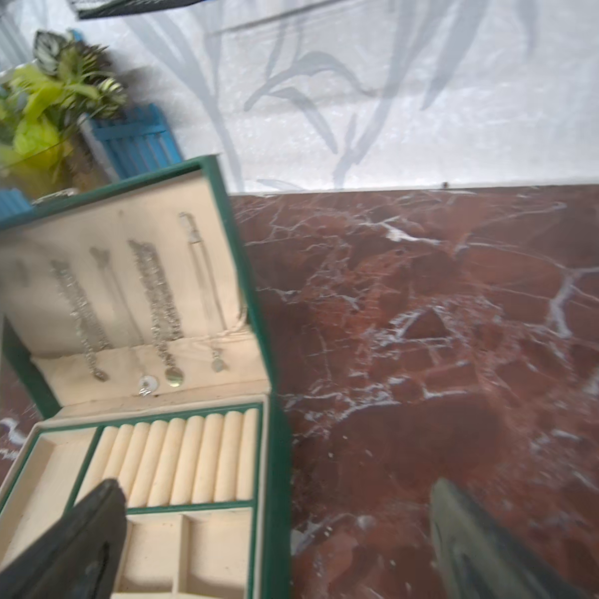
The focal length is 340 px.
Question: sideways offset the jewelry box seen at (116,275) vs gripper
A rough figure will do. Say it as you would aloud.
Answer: Thirteen centimetres left

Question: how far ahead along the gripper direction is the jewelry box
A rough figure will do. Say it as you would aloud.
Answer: Eighteen centimetres

